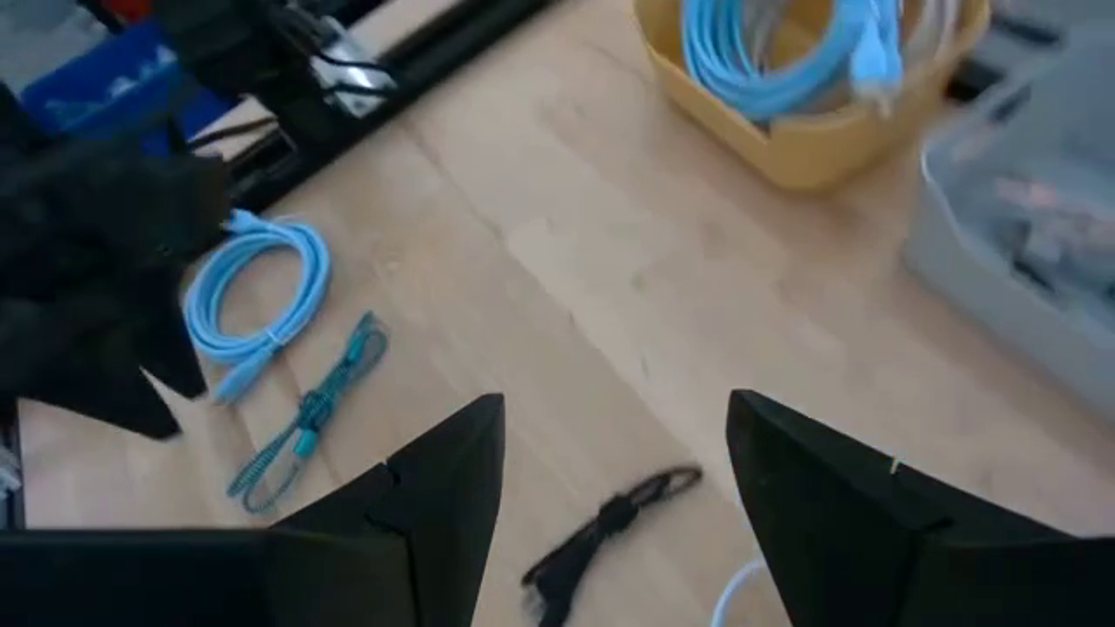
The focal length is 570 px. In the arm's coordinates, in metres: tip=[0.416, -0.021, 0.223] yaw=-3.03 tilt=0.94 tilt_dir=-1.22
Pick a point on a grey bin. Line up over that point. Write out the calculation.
Grey bin: at (1032, 133)
Going straight down, the gripper lands at: (715, 565)
Offset right in the image ≈ 0.210 m
Offset up in the image ≈ 0.216 m
Image right, in the arm's axes = (cos(yaw), sin(yaw)) = (cos(-3.03), sin(-3.03)) = (-0.994, -0.111)
Image up, in the arm's axes = (-sin(yaw), cos(yaw)) = (0.111, -0.994)
Move = offset right * image right + offset up * image up = 0.210 * (-0.994, -0.111) + 0.216 * (0.111, -0.994) = (-0.185, -0.238) m
New position = tip + move = (0.416, -0.021) + (-0.185, -0.238) = (0.231, -0.259) m
Length of the move = sqrt((-0.185)^2 + (-0.238)^2) = 0.301 m
Lined up already (within 0.02 m)? 0.301 >= 0.02, so no
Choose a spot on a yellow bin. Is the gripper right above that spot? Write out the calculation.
Yellow bin: at (814, 148)
Going straight down, the gripper lands at: (715, 565)
Offset right in the image ≈ 0.093 m
Offset up in the image ≈ 0.220 m
Image right, in the arm's axes = (cos(yaw), sin(yaw)) = (cos(-3.03), sin(-3.03)) = (-0.994, -0.111)
Image up, in the arm's axes = (-sin(yaw), cos(yaw)) = (0.111, -0.994)
Move = offset right * image right + offset up * image up = 0.093 * (-0.994, -0.111) + 0.220 * (0.111, -0.994) = (-0.068, -0.229) m
New position = tip + move = (0.416, -0.021) + (-0.068, -0.229) = (0.348, -0.250) m
Length of the move = sqrt((-0.068)^2 + (-0.229)^2) = 0.239 m
Lined up (within 0.02 m)? 0.239 >= 0.02, so no
